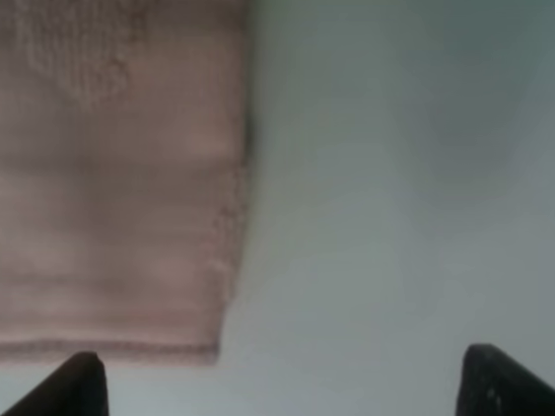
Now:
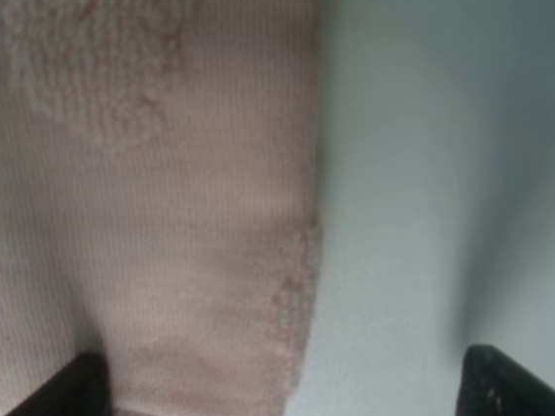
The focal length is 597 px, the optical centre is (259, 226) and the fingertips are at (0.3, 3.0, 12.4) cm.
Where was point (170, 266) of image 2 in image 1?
[130, 199]
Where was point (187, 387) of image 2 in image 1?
[142, 306]
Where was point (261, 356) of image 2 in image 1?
[204, 272]
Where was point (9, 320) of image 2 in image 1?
out of view
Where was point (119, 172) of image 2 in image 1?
[93, 117]
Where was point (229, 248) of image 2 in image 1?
[177, 184]
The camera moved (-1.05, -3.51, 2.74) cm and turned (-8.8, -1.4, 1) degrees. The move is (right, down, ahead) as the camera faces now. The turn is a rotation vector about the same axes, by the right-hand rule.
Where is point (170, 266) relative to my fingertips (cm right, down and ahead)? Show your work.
In image 1: (130, 199)
Lens distortion: small
With the camera's turn undone = (130, 199) rotated by (8.8, 1.4, -1) degrees = (142, 108)
Disparity in y = 108 - 266 = -158 px
Pixels from centre = 108 - 226 = -118 px
Depth = (focal length × move down - pixels from centre × move ahead) / disparity = (597 × (-3.51) - (-118) × 2.74) / (-158) = (-2095.47 - (-323.32)) / (-158) = -1772.15 / (-158) = 11.2 cm
Right of the camera = (x - centre x) × depth / focal length = (170 - 259) × 11.2 / 597 = -1.7 cm
Down from the camera = (y - centre y) × depth / focal length = (266 - 226) × 11.2 / 597 = 0.8 cm
From the fingertips = (right, down, depth) - fingertips = (-1.7, 0.8, 11.2) - (0.3, 3.0, 12.4) = (-2.0, -2.2, -1.2) cm
Between the fingers? no
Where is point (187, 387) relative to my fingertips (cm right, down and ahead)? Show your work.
In image 1: (142, 306)
Lens distortion: small
With the camera's turn undone = (142, 306) rotated by (8.8, 1.4, -1) degrees = (159, 216)
Disparity in y = 216 - 387 = -171 px
Pixels from centre = 216 - 226 = -10 px
Depth = (focal length × move down - pixels from centre × move ahead) / disparity = (597 × (-3.51) - (-10) × 2.74) / (-171) = (-2095.47 - (-27.4)) / (-171) = -2068.07 / (-171) = 12.1 cm
Right of the camera = (x - centre x) × depth / focal length = (187 - 259) × 12.1 / 597 = -1.5 cm
Down from the camera = (y - centre y) × depth / focal length = (387 - 226) × 12.1 / 597 = 3.3 cm
From the fingertips = (right, down, depth) - fingertips = (-1.5, 3.3, 12.1) - (0.3, 3.0, 12.4) = (-1.8, 0.3, -0.3) cm
Between the fingers? yes
